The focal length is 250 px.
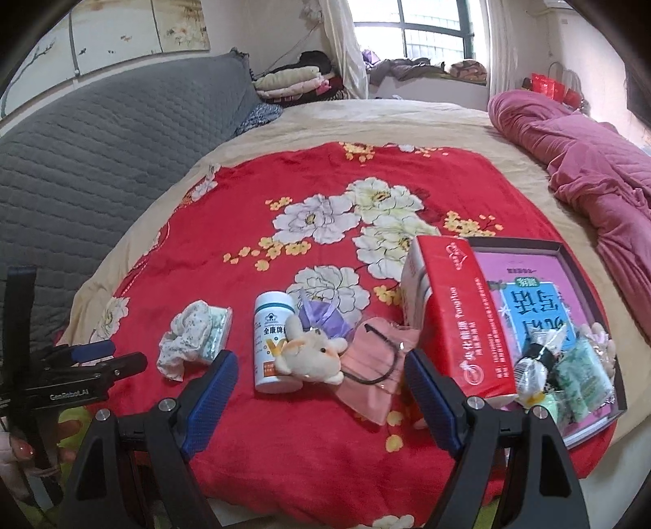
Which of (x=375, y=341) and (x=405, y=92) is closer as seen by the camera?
(x=375, y=341)

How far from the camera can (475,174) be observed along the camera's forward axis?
0.489 meters

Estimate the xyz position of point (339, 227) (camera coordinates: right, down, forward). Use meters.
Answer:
(0.028, -0.097, 0.415)

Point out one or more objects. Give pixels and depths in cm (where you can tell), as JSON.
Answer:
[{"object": "grey quilted headboard", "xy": [101, 154]}, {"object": "small cream plush toy", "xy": [313, 355], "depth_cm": 21.5}, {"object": "white floral scrunchie", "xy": [191, 337], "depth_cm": 25.6}, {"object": "dark tray", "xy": [551, 268]}, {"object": "pink face mask", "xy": [374, 366], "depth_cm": 21.5}, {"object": "white pill bottle", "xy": [273, 342], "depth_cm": 24.4}]

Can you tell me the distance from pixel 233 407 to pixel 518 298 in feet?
1.253

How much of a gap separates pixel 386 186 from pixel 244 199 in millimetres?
320

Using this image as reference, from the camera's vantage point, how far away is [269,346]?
24.1 centimetres

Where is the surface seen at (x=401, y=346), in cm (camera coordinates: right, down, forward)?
(6.8, 5.5, 20.7)

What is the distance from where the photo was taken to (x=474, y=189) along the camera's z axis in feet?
1.477

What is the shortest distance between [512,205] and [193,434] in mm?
600

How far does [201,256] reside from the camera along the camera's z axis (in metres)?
0.417

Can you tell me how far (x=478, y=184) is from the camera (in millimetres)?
460

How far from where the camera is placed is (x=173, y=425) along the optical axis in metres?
0.063

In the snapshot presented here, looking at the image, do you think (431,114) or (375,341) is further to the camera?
(431,114)

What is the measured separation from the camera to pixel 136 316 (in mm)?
340

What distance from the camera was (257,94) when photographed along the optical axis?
56.20 inches

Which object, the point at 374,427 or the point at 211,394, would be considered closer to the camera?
the point at 211,394

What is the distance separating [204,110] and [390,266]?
4.005ft
